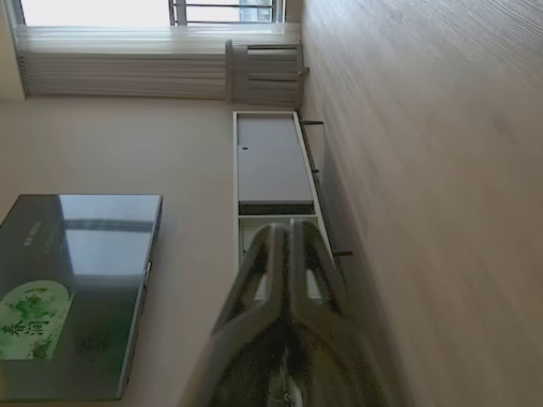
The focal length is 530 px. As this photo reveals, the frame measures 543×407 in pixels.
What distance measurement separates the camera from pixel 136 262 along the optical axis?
2.318 metres

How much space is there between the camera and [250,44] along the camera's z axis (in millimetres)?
3493

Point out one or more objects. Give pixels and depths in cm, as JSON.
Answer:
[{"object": "television", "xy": [39, 299], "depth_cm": 216.4}]

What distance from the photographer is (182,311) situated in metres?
2.220

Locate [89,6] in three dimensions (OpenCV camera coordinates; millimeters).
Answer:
(-1454, -1567, 4110)

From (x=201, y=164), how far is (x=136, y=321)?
1.257m

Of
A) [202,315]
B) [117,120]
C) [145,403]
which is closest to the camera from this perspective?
[145,403]

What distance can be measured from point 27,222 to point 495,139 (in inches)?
88.53

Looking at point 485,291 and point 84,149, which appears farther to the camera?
point 84,149

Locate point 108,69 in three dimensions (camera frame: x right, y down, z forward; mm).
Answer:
(-1199, -990, 3842)

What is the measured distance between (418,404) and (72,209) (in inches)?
73.31

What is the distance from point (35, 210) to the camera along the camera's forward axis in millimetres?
2639

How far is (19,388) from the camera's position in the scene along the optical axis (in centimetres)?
184.1

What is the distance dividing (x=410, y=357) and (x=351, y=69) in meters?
1.170

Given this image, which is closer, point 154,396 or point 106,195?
point 154,396

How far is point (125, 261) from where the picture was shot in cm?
233.3

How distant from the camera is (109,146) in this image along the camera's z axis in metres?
3.340

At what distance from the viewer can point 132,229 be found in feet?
8.227
